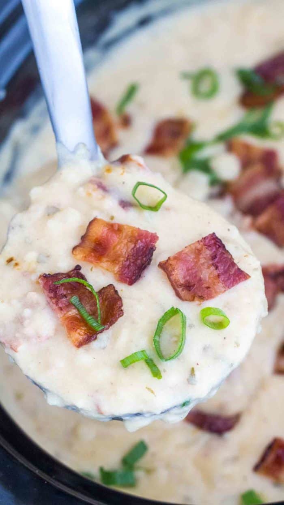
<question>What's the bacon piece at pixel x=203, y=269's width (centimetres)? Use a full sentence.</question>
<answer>For the bacon piece at pixel x=203, y=269, the width is 2.6 cm.</answer>
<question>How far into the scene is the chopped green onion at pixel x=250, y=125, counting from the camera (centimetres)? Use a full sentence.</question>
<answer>The chopped green onion at pixel x=250, y=125 has a depth from the camera of 43.5 cm.</answer>
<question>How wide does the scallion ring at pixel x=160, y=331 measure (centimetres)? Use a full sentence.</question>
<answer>Width-wise, the scallion ring at pixel x=160, y=331 comes in at 1.0 cm.</answer>
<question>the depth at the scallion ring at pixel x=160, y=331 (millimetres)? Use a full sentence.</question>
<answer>Along the camera's viewing axis, the scallion ring at pixel x=160, y=331 is 291 mm out.</answer>
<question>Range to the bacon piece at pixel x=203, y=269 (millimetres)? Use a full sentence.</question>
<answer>The distance between the lens and the bacon piece at pixel x=203, y=269 is 298 mm.</answer>
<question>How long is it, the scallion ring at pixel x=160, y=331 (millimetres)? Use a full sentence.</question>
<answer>The maximum extent of the scallion ring at pixel x=160, y=331 is roughly 17 mm.</answer>
